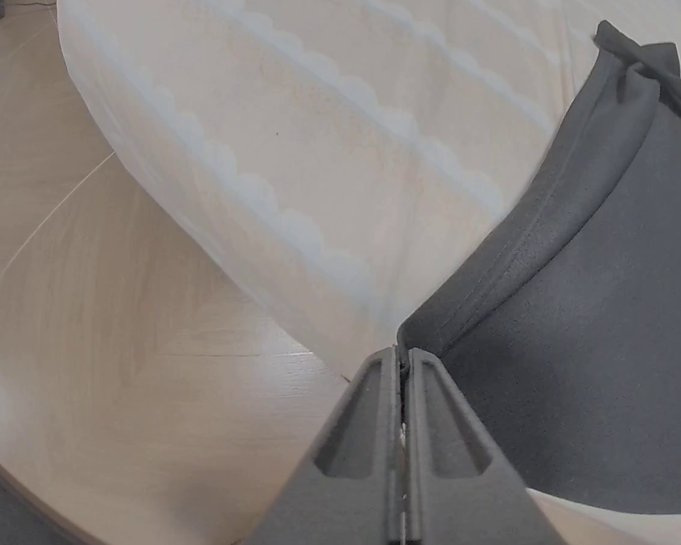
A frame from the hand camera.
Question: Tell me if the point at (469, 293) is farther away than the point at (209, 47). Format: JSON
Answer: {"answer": false}

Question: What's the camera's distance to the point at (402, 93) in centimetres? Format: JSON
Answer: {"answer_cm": 15.0}

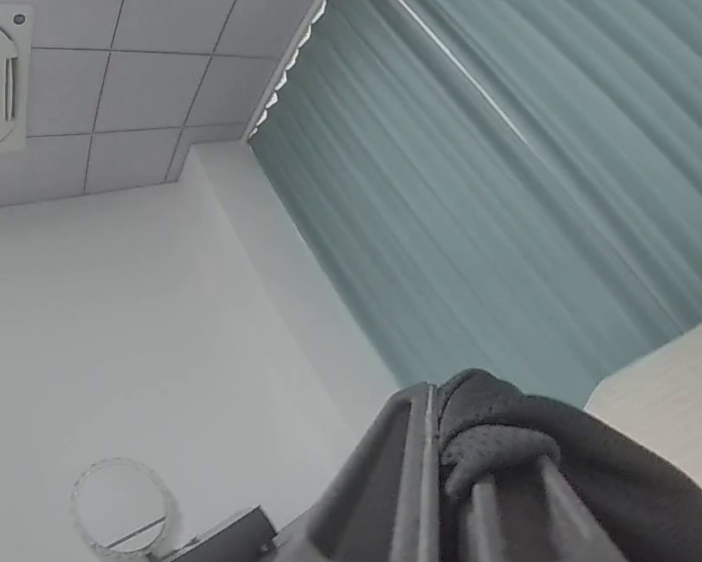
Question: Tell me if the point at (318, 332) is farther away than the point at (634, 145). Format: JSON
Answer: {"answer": true}

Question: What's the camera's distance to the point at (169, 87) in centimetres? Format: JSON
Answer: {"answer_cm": 245.3}

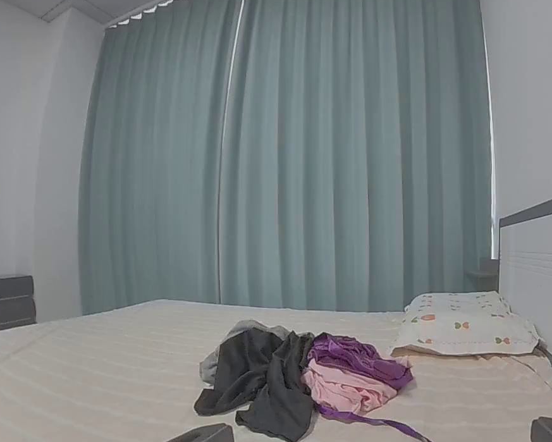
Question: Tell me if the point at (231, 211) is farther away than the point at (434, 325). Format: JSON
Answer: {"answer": true}

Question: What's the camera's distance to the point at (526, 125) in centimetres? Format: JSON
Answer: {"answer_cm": 94.6}

